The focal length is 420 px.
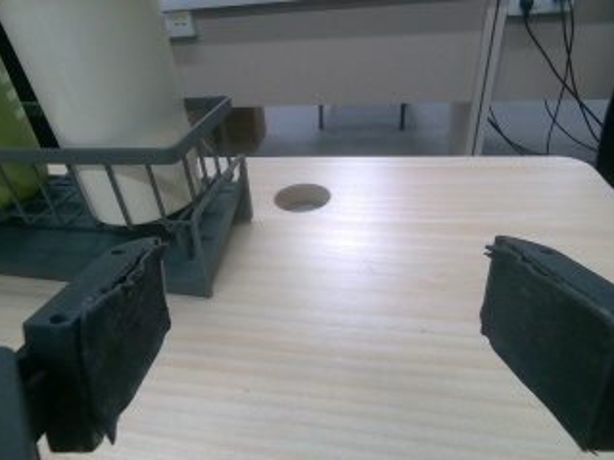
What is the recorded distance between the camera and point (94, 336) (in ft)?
0.21

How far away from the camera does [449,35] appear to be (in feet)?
4.52

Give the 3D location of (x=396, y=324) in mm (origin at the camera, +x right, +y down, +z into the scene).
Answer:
(51, 55, 244)

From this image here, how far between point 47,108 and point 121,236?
4.09 inches

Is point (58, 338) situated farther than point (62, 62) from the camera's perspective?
No

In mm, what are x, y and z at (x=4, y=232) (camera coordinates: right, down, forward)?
(-239, 2, 317)

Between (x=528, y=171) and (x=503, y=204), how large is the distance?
7.0 centimetres

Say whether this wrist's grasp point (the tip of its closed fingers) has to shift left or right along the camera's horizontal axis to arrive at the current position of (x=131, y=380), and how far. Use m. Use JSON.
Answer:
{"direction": "left", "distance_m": 0.037}

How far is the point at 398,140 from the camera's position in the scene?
2.06 meters

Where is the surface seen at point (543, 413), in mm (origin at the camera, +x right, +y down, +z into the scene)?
(109, 84, 196)

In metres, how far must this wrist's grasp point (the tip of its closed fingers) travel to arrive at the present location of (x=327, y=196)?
0.27

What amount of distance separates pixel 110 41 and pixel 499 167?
1.124 ft

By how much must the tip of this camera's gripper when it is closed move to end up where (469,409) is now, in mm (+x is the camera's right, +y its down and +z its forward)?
(73, 78, 87)

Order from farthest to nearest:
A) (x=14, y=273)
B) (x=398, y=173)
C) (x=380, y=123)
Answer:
(x=380, y=123) > (x=398, y=173) > (x=14, y=273)

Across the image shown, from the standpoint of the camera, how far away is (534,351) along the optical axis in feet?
0.27

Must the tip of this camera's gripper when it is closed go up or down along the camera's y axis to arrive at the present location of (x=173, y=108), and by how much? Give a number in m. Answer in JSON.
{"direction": "up", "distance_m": 0.080}

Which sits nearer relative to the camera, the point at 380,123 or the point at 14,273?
the point at 14,273

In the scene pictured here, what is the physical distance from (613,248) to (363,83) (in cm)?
132.2

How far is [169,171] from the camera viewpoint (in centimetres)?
25.1

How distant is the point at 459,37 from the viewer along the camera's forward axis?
4.533 feet

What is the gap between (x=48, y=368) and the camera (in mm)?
61

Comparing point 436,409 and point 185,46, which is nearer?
point 436,409

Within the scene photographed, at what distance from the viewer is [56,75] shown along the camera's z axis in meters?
0.21

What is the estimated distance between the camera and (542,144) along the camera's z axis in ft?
5.84

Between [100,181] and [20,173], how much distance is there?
4.15 inches

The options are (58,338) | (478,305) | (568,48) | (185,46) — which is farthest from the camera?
(185,46)

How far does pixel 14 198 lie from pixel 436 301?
29.1cm
